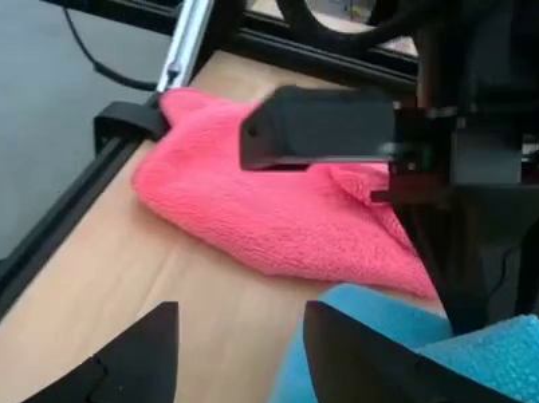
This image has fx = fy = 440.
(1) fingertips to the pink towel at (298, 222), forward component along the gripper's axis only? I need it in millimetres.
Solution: 148 mm forward.
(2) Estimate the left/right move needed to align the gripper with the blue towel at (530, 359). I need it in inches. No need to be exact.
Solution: Around 3 in right.
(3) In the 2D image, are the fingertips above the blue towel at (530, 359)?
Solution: Yes.
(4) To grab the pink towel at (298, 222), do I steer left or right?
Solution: Right, judging by the image.
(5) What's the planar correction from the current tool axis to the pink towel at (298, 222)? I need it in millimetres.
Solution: It's 42 mm right and 23 mm down in the gripper's frame.
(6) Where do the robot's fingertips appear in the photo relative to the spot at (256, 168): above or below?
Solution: In the photo, the robot's fingertips are below the spot at (256, 168).
